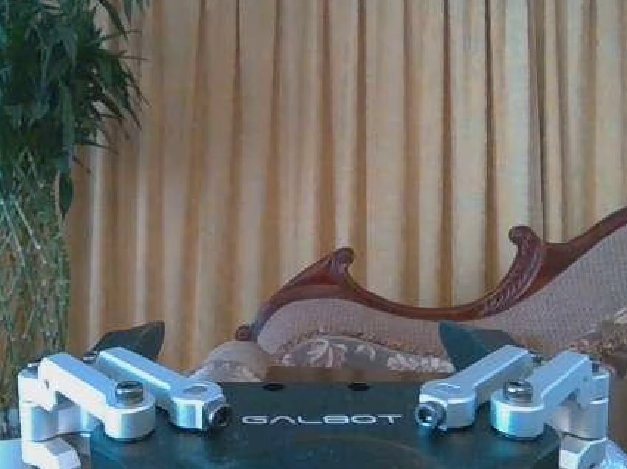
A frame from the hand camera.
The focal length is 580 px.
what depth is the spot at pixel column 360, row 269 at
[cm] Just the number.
237.2

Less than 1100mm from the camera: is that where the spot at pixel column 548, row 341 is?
No

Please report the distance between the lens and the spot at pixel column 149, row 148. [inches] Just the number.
95.3

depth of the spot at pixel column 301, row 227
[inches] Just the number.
94.6

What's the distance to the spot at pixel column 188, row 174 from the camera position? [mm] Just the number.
2425

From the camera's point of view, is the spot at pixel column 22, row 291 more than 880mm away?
Yes

